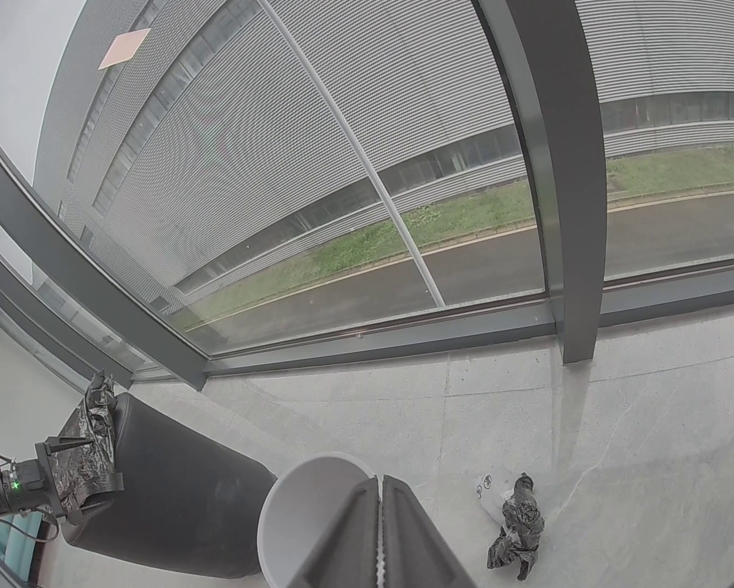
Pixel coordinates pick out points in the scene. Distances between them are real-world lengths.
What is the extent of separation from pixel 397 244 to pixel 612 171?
1.420 ft

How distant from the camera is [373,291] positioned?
2.395 ft

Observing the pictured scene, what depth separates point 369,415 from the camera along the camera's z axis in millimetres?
675

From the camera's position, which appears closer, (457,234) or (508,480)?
(508,480)

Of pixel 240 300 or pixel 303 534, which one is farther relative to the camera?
pixel 240 300

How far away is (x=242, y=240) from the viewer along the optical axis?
702 millimetres

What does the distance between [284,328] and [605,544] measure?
983 millimetres

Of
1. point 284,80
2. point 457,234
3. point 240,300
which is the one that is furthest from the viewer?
point 240,300

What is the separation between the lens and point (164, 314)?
108.4 centimetres

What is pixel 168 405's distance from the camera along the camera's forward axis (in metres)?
1.314

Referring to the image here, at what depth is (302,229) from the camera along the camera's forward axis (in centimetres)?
64.3

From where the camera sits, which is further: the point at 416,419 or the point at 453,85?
the point at 416,419

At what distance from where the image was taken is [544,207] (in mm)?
396

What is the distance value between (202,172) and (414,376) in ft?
2.287

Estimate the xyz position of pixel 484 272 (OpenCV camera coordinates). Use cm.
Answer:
(25.8, -5.1, 60.8)

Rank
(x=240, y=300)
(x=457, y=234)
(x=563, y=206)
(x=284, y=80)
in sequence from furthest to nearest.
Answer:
1. (x=240, y=300)
2. (x=457, y=234)
3. (x=284, y=80)
4. (x=563, y=206)

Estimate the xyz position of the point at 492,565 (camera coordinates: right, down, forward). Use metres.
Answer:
(0.191, 0.404, 0.294)

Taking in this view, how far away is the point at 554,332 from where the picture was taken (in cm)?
55.8

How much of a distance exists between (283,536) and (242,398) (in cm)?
73.5

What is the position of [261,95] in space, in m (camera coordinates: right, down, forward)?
(-0.186, -0.355, 0.447)

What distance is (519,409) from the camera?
1.639 feet

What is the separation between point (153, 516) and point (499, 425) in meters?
0.664

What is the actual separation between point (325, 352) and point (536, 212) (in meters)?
0.670
